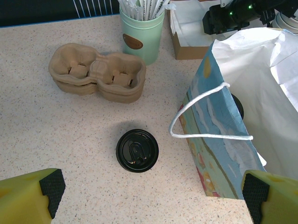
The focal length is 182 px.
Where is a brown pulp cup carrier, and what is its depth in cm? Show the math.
Location: (98, 72)
Edge pixels: (48, 63), (143, 82)
Apparent size = √((143 − 48)² + (82 − 63)²) = 97 px
Actual size ≈ 21.6 cm
Depth = focal length × actual size ÷ apparent size = 182 × 21.6 ÷ 97 = 40.5 cm
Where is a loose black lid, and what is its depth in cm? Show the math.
Location: (136, 150)
Edge pixels: (121, 166), (152, 136)
Apparent size = √((152 − 121)² + (166 − 136)²) = 43 px
Actual size ≈ 9.0 cm
Depth = focal length × actual size ÷ apparent size = 182 × 9.0 ÷ 43 = 38.1 cm
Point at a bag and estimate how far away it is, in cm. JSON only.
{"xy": [223, 126], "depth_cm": 23.4}
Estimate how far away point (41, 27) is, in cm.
56.9
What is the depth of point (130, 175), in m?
0.414
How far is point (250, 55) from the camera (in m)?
0.302
